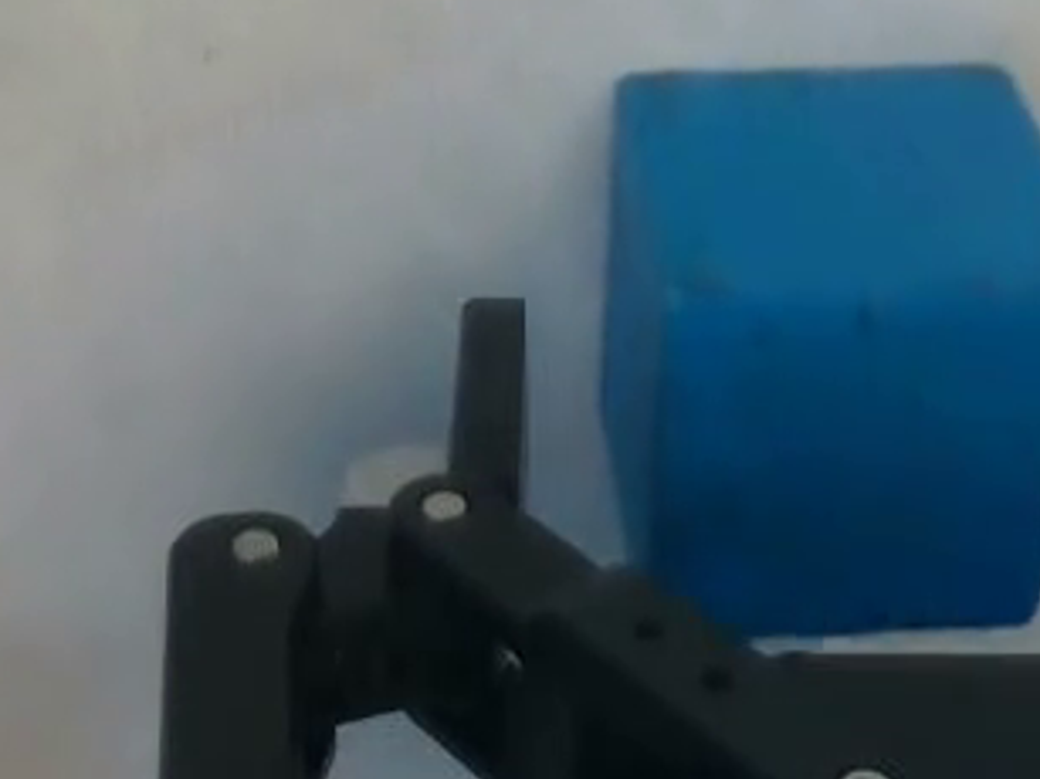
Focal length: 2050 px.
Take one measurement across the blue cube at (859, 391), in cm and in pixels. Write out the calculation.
Actual span ≈ 6.7 cm
Endpoints: (851, 71), (865, 630)
Apparent span = √((865 − 851)² + (630 − 71)²) = 559 px
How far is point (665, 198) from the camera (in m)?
0.225
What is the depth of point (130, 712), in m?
0.306
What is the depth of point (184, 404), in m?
0.271
